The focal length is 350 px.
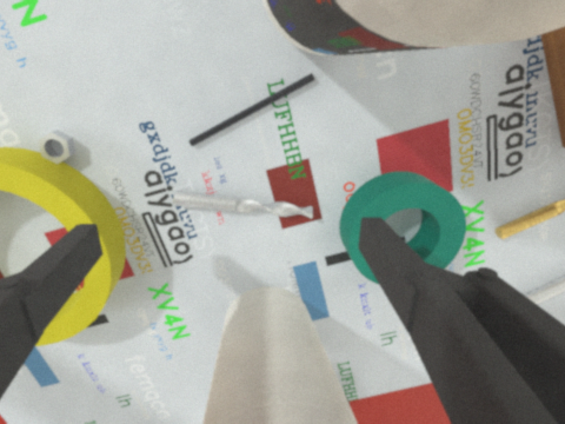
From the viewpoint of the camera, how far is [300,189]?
0.183 m

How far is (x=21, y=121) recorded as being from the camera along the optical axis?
154 millimetres

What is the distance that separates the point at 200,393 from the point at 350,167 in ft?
0.577

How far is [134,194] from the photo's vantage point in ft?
0.571

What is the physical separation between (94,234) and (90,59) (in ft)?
0.261

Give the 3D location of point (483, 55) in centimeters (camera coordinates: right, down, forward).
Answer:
(9.0, -7.0, 16.8)

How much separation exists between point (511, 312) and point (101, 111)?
168 millimetres

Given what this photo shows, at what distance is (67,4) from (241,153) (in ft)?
0.314

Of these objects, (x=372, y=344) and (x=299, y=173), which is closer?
(x=299, y=173)

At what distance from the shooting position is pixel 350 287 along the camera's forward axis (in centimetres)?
21.0

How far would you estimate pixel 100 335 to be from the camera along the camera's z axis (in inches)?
8.08

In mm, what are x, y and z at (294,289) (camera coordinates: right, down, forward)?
(7, 45, 207)

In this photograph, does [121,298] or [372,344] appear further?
[372,344]

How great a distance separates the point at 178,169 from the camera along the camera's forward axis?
171mm

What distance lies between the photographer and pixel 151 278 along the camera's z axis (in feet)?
0.636

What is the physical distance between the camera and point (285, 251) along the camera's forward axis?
0.196m
